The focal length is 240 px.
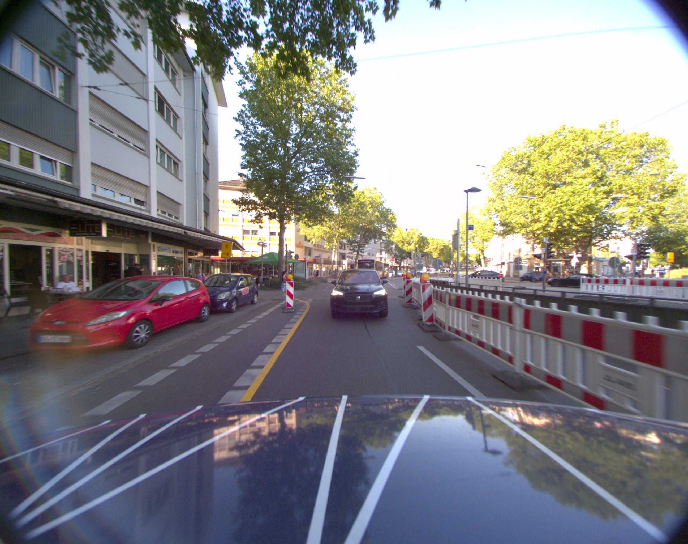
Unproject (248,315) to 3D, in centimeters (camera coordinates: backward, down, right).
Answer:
(-968, 162, -389)

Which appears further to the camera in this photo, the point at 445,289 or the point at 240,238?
the point at 240,238

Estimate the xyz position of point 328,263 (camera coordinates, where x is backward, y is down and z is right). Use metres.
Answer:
(-54.05, -2.57, -3.80)

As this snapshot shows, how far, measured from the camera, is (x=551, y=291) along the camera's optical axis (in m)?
17.4

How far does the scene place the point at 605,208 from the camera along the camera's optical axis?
116 feet

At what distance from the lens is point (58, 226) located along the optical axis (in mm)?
8531

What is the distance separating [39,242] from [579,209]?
43902mm

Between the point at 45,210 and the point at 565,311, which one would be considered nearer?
the point at 565,311

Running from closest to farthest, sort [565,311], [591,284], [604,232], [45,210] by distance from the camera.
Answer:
[565,311] → [45,210] → [591,284] → [604,232]

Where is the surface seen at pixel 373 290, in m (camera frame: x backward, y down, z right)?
(-7.90, 0.50, 0.91)

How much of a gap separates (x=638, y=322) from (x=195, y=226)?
785 inches

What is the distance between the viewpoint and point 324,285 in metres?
25.0

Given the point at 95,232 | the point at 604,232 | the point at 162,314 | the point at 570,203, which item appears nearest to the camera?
the point at 162,314

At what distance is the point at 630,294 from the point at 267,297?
19.2 meters

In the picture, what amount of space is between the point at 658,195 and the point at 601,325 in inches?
1942

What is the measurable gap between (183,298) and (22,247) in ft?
19.6

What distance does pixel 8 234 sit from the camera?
726 cm

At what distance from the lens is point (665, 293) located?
1100 cm

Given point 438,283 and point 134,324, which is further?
point 438,283

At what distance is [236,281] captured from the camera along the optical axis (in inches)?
390

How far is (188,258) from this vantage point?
56.0 feet

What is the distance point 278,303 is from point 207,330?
5.68m

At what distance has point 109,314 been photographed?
4714mm
